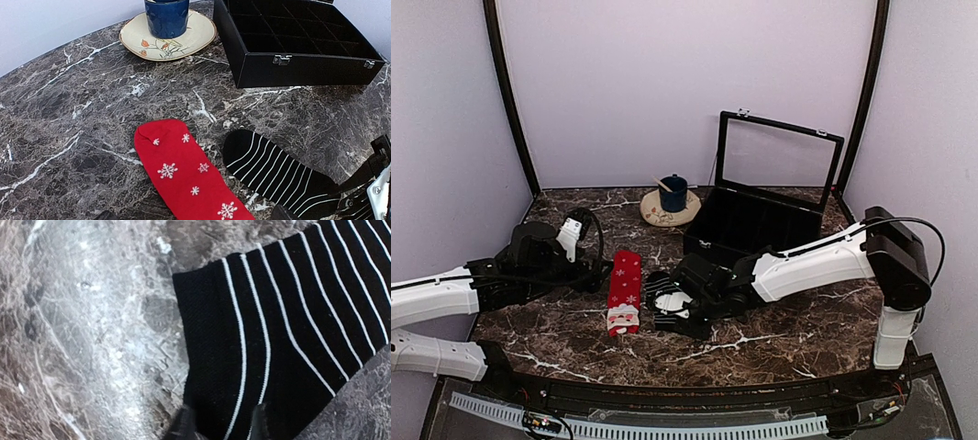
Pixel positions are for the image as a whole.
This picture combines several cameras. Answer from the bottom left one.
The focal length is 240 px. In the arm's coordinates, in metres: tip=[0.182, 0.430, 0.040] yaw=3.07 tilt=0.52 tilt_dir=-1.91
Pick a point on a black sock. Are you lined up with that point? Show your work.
Black sock: at (305, 303)
Spot straight below the gripper: (217, 399)
Offset right in the picture ≈ 0.039 m
Offset up in the picture ≈ 0.040 m
Picture right, in the arm's axes = (cos(yaw), sin(yaw)) = (cos(3.07), sin(3.07)) = (-0.997, 0.072)
Picture up, in the arm's axes = (-sin(yaw), cos(yaw)) = (-0.072, -0.997)
Move = offset right × picture right + offset up × picture up = 0.039 × (-0.997, 0.072) + 0.040 × (-0.072, -0.997) = (-0.042, -0.037) m
Target = tip + move = (0.182, 0.430) + (-0.042, -0.037) = (0.140, 0.393) m
Distance to move = √((-0.042)² + (-0.037)²) = 0.056 m
Lined up (within 0.02 m)? 0.056 ≥ 0.02, so no
